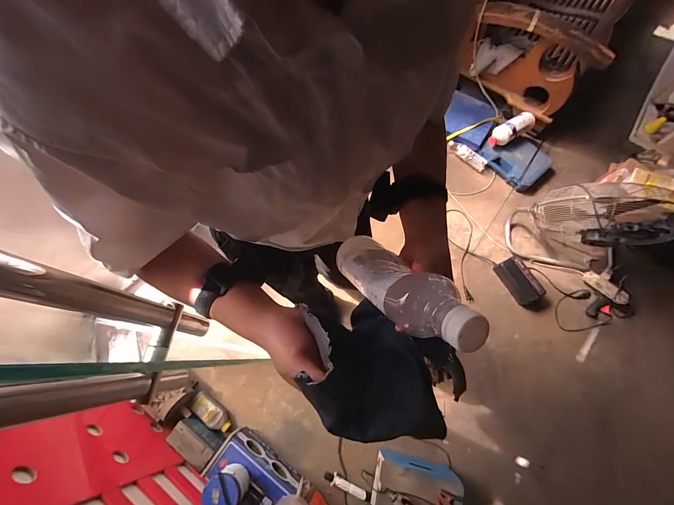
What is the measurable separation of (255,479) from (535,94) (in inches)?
89.54

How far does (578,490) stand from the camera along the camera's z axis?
1.182 meters

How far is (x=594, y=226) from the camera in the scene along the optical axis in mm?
1288

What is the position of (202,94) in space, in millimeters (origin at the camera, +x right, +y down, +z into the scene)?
(-85, -101, 194)

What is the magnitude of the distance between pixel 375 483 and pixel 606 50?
209.2cm

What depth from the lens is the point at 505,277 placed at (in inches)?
56.57

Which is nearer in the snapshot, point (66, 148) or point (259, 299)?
point (66, 148)

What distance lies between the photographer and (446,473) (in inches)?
44.41

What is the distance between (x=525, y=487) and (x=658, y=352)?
3.055ft

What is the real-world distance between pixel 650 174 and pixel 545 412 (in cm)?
124.0

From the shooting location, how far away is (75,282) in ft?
1.244

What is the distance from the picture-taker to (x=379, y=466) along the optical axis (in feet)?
4.084

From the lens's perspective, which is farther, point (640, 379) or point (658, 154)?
point (658, 154)

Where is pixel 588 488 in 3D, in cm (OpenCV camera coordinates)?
(97.2, 91.0, 117.9)

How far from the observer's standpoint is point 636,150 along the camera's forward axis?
5.794 feet

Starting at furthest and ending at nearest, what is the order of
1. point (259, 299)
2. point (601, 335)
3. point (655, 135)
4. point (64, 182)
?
1. point (655, 135)
2. point (601, 335)
3. point (259, 299)
4. point (64, 182)

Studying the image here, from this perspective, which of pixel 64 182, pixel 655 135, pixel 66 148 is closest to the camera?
pixel 66 148

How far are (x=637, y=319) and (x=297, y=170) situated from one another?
205.9 cm

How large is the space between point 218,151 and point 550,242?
1.835 metres

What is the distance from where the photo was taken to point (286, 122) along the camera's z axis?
225 millimetres

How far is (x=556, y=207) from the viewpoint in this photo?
131.6 cm

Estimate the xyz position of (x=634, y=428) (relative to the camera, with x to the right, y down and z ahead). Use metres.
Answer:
(1.253, 0.740, 1.285)

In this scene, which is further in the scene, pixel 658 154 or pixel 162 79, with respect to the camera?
pixel 658 154
